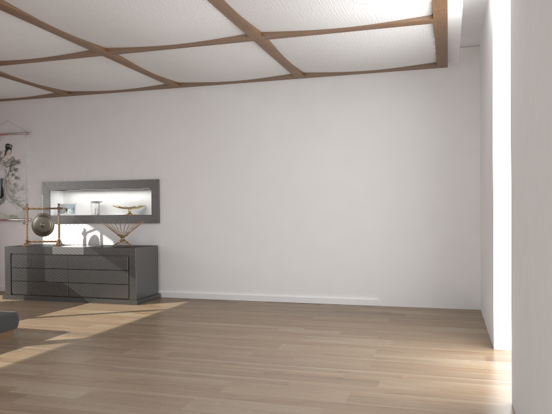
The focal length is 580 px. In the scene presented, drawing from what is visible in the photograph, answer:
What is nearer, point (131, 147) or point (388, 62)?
point (388, 62)

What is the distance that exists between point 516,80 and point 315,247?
370 centimetres

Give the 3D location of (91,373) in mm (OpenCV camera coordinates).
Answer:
(-1128, 1018, 3509)

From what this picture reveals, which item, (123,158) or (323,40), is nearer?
(323,40)

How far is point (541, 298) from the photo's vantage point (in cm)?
198

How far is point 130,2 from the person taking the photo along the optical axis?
3768mm

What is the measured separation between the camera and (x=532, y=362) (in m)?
2.20

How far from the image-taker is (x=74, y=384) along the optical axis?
3.29m

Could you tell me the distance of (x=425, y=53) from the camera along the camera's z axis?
5123mm

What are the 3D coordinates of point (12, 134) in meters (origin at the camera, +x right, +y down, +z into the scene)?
(-3.31, -0.91, 7.27)

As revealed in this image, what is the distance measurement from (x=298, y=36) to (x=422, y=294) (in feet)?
9.46

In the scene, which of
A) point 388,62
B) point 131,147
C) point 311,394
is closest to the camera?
point 311,394

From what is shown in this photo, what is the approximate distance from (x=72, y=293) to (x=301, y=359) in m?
3.52

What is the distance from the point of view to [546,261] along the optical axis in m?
1.88

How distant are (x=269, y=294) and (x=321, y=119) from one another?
1972 millimetres

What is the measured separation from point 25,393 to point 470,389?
242cm

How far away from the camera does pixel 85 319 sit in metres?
5.31

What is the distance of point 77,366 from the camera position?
369cm

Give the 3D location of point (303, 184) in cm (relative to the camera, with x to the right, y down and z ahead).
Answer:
(29, -24, 622)

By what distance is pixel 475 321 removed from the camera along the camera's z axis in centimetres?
510

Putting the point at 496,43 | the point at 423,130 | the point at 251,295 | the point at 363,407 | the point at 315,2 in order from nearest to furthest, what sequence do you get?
1. the point at 363,407
2. the point at 315,2
3. the point at 496,43
4. the point at 423,130
5. the point at 251,295

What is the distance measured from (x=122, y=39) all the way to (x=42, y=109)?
10.2 ft

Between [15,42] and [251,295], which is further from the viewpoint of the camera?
[251,295]
